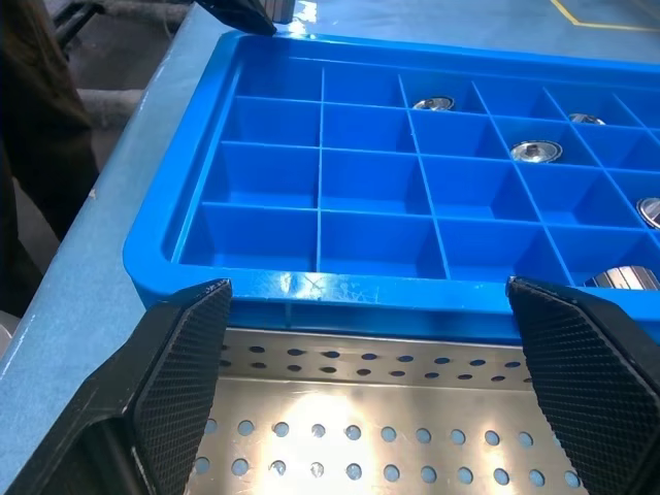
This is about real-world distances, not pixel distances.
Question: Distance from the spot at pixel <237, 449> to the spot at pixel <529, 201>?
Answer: 19.1 centimeters

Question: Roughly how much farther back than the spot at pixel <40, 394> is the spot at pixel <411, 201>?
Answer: 6.8 centimeters

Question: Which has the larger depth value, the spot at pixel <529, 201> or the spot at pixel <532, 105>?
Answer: the spot at pixel <532, 105>

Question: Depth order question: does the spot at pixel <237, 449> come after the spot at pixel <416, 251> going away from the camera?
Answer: no

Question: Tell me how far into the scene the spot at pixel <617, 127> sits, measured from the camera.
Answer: 27.2 centimeters

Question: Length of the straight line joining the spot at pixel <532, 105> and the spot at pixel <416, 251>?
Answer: 18.7 centimeters

